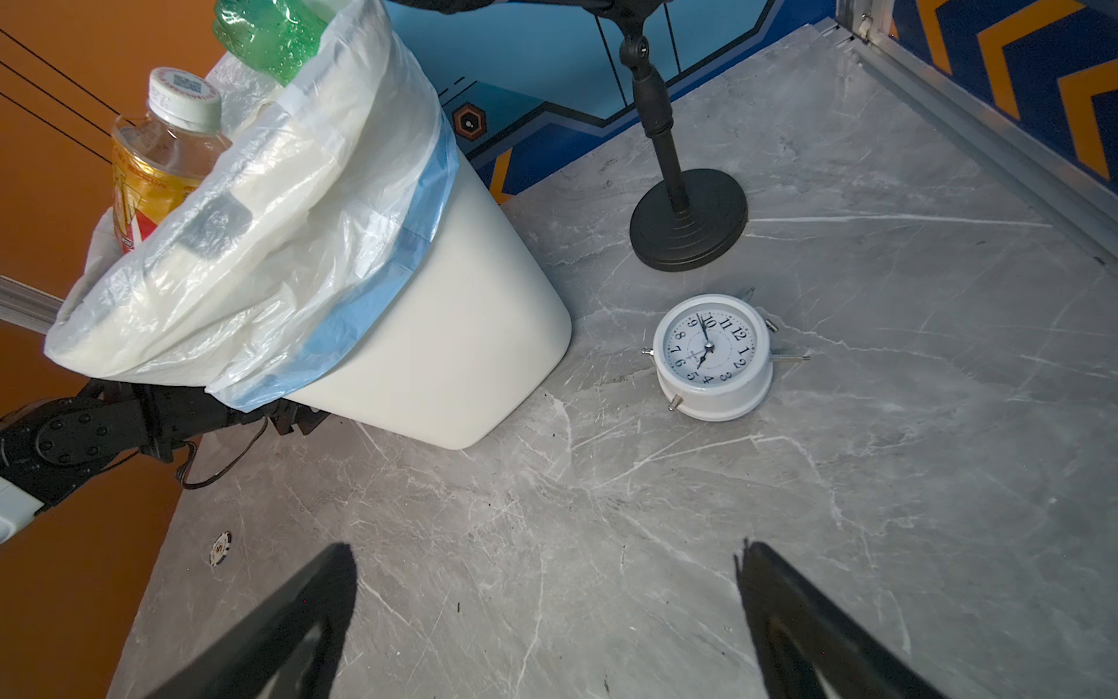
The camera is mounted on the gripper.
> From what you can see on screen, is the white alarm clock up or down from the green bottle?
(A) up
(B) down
(B) down
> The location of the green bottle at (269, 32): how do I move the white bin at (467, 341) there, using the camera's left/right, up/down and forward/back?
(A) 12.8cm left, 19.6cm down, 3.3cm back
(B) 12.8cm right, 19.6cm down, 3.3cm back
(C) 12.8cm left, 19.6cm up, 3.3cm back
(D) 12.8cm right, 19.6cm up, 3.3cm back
(C) 12.8cm left, 19.6cm up, 3.3cm back
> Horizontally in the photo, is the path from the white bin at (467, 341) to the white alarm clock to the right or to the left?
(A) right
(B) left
(A) right
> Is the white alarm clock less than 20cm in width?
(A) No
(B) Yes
(B) Yes
